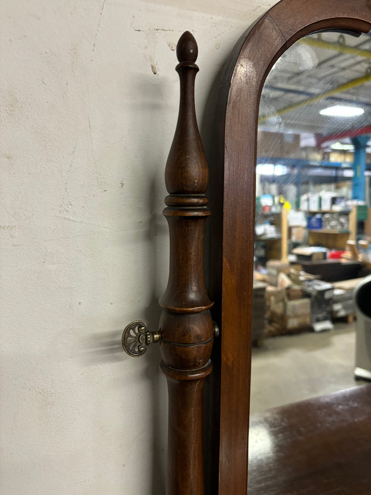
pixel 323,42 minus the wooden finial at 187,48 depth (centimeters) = 12.0
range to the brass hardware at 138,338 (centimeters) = 59.0
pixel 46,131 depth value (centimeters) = 57.3
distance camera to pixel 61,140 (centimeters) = 57.9
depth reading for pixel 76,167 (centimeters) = 58.7
